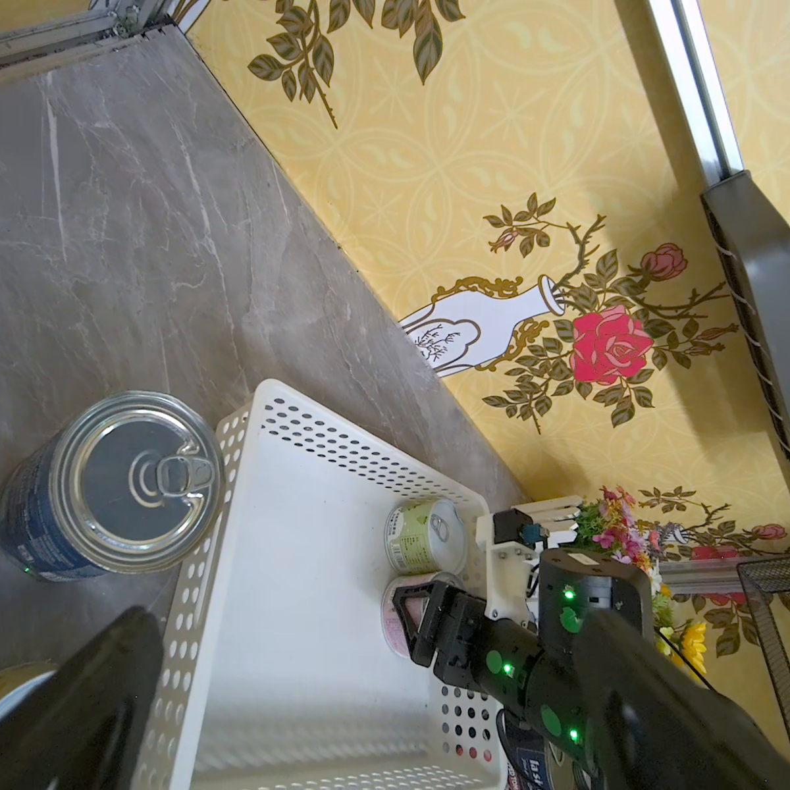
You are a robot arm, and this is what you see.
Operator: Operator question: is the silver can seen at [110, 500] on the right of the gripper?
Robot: no
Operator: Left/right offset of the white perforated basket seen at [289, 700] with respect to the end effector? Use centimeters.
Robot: 6 cm left
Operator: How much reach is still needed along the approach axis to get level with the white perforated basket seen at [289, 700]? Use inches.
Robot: about 6 in
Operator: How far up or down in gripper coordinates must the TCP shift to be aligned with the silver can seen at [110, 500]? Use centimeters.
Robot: 5 cm down
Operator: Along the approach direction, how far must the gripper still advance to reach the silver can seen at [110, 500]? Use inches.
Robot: about 4 in
